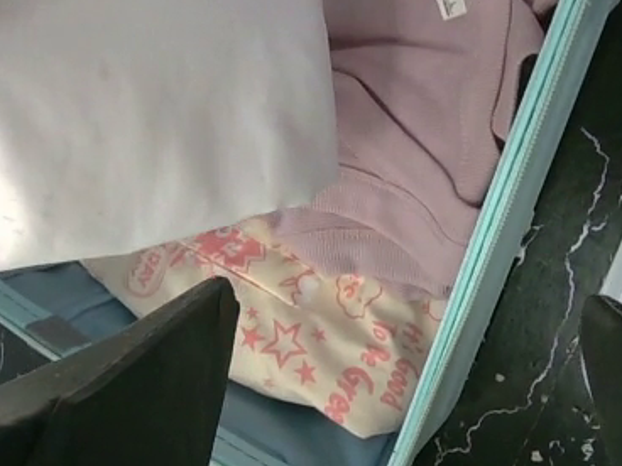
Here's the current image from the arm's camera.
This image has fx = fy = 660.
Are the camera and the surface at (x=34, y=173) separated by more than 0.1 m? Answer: Yes.
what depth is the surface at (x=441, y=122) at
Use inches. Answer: Its depth is about 11.8 in.
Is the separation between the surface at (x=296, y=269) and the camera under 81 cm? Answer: Yes.
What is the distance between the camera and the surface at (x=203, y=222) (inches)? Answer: I'd say 10.3 in.
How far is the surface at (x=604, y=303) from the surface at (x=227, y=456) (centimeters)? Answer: Close to 24.2 cm.
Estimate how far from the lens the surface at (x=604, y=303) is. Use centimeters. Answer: I'd say 12.6 cm.
